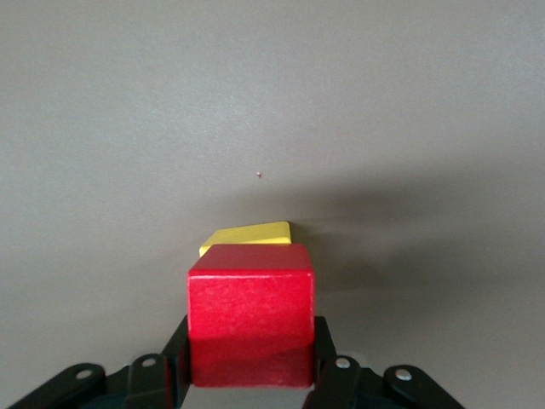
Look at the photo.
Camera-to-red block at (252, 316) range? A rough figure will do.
5 inches.
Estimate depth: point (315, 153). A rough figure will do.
8 inches.
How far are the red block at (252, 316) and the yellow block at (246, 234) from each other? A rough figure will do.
3 inches.
